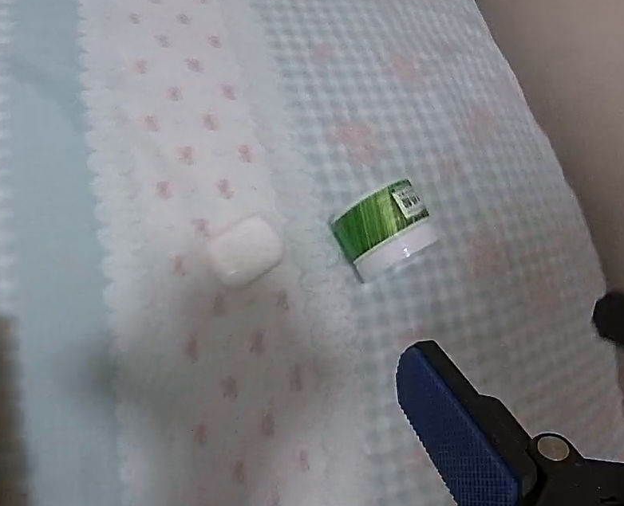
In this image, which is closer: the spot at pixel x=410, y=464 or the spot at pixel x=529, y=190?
The spot at pixel x=410, y=464 is closest.
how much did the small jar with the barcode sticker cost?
Can't tell, the photo doesn't show what it cost.
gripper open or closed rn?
It looks open, with a gap between the two fingers.
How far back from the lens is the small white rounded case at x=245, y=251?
The camera is 36.4 cm from the small white rounded case at x=245, y=251.
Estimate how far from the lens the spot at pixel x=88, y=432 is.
Close to 28.4 cm.
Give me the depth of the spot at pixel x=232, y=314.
Depth: 34.6 cm.
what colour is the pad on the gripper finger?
dark blue
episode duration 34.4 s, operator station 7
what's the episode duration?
34.4 s
